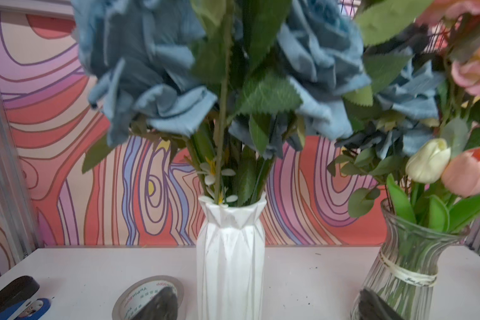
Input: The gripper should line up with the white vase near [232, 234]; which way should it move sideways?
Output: Left
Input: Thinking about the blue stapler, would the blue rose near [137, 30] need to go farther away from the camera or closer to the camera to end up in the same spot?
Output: Farther
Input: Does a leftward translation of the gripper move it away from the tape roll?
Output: No
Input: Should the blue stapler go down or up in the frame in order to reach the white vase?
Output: Up
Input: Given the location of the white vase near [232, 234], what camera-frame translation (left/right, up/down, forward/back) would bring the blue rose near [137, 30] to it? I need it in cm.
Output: Right by 2.3 cm, down by 10.8 cm and forward by 11.3 cm
